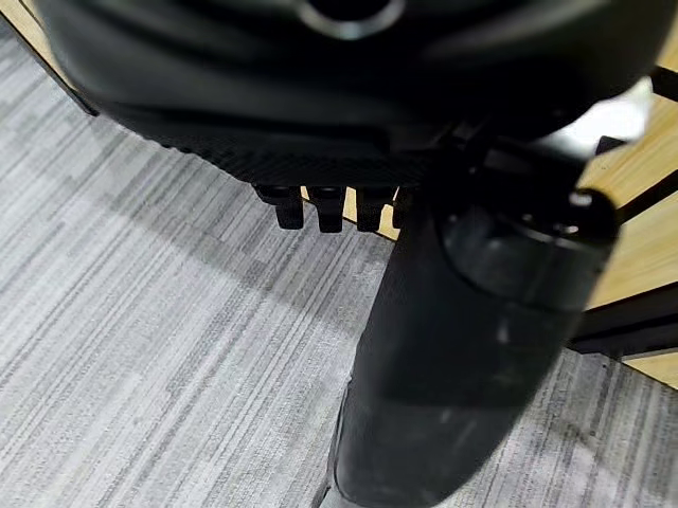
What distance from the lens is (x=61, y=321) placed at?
59.3 centimetres

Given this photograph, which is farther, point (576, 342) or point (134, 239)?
point (134, 239)

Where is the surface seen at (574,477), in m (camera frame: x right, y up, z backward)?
(0.334, -0.317, -0.483)

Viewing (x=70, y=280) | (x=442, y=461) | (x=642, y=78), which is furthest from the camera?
(x=70, y=280)

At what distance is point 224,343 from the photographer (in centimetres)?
57.1

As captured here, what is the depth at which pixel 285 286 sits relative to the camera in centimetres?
60.5

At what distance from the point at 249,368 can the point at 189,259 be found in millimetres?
251

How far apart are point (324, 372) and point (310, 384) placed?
3.0 cm

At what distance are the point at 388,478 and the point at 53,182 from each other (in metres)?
0.960

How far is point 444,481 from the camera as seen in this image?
3.00 inches

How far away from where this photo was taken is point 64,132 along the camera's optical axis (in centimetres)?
76.7

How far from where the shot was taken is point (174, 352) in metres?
0.567

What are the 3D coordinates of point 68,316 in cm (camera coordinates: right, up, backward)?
(-53.0, -9.0, -59.7)

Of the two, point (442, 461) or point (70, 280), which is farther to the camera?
point (70, 280)

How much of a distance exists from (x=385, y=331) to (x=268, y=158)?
1.70 inches

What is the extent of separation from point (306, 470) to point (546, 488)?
1.185 feet

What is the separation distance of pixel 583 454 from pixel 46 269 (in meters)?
1.016

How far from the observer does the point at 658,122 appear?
0.213m

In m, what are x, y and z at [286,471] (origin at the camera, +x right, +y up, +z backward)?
(-0.103, -0.313, -0.496)

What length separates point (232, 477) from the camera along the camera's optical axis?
1.623 feet

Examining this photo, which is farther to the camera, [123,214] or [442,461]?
[123,214]

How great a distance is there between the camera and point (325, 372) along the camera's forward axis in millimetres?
547

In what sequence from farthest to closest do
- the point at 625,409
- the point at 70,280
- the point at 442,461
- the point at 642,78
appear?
the point at 70,280 → the point at 625,409 → the point at 442,461 → the point at 642,78
